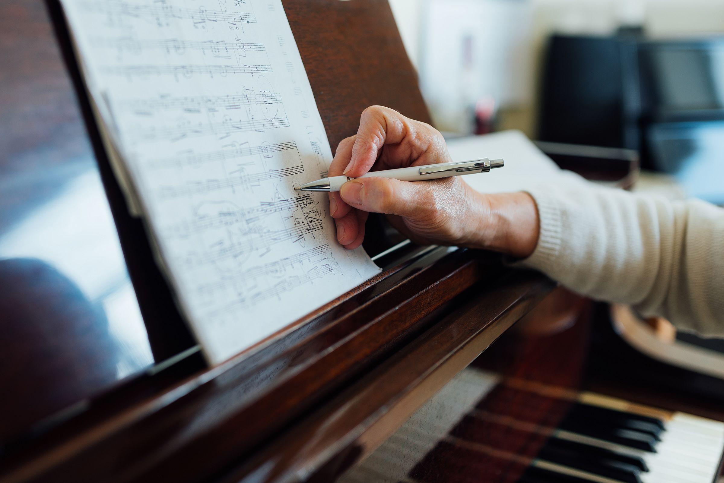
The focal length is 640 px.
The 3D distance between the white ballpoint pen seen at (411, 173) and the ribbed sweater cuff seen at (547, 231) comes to 13.1cm.
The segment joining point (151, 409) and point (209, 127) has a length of 13.1cm.
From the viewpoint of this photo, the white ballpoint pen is 35.5cm away.
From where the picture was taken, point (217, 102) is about 31.3cm away.
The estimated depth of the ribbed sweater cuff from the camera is 43.6cm.
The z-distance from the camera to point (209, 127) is 30.5cm.
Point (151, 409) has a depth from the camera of 25.9cm.
